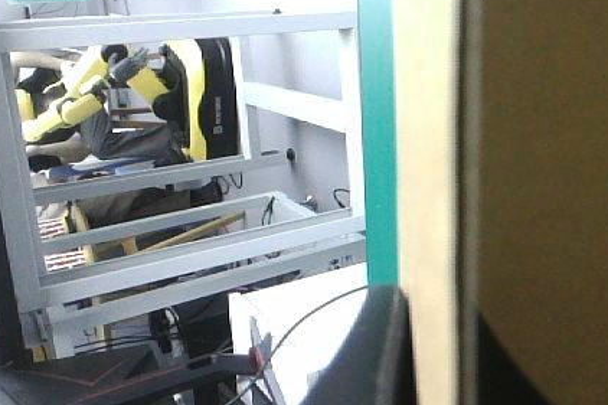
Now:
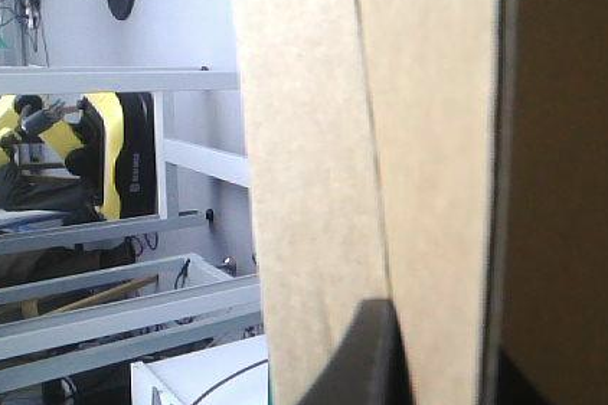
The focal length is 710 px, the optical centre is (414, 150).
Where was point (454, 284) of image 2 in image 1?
moved
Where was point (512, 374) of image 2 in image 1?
on the gripper
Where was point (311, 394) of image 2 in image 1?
on the gripper
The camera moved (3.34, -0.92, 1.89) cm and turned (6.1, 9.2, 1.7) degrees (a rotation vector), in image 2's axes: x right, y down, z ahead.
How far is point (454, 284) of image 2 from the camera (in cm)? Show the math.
Same point in image 1: it moved, so can't triangulate
Depth ≈ 8.0 cm
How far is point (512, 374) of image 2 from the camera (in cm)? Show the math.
Same point in image 1: it moves with the camera, so can't triangulate
Depth ≈ 8.9 cm
